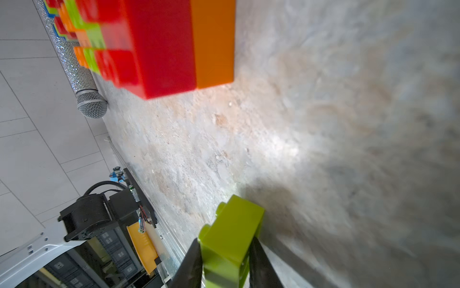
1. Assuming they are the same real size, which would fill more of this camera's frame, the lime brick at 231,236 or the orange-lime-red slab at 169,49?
the orange-lime-red slab
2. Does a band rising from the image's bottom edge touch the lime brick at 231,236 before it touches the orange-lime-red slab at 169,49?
yes
